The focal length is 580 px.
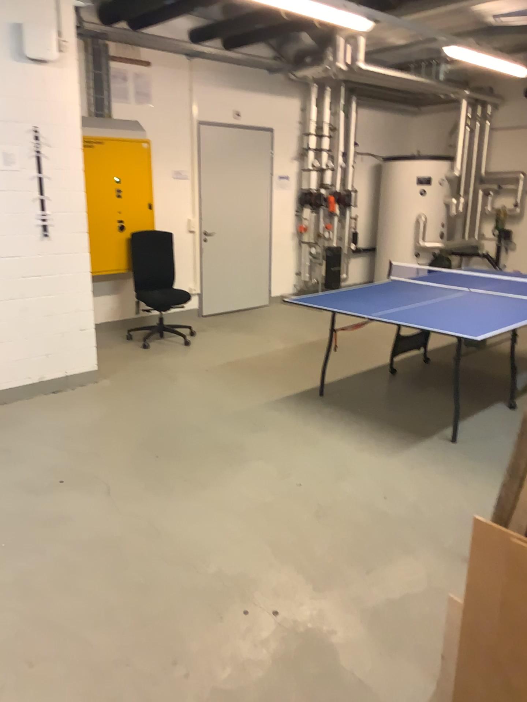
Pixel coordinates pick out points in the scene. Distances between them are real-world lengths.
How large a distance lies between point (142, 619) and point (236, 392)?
2.47 meters

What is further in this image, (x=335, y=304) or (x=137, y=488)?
(x=335, y=304)

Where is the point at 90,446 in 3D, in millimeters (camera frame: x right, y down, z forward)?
(-1040, 628, 3523)

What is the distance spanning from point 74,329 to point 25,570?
2.39 meters

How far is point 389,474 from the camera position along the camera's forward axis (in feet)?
10.7

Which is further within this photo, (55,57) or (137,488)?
(55,57)

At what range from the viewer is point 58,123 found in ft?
13.3

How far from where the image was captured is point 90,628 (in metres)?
2.09

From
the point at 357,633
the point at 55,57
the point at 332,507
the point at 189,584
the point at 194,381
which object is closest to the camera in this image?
the point at 357,633

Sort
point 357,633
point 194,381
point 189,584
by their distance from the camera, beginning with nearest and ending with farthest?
1. point 357,633
2. point 189,584
3. point 194,381

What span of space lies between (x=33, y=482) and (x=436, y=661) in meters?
2.16

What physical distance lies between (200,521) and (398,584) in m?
0.95

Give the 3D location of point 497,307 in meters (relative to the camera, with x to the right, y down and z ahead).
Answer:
(1.64, -0.25, 4.07)

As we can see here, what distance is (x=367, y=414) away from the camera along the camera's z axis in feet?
13.6

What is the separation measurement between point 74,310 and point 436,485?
114 inches

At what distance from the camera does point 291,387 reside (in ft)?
15.3

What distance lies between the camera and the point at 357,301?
414cm

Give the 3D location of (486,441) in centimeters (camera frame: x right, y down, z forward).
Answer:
(141, 62, 368)

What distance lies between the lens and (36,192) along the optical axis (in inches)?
159

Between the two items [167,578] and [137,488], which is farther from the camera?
[137,488]

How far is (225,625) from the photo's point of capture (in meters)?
2.12

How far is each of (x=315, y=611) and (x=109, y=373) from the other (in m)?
3.13

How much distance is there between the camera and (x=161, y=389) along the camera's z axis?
14.9 ft
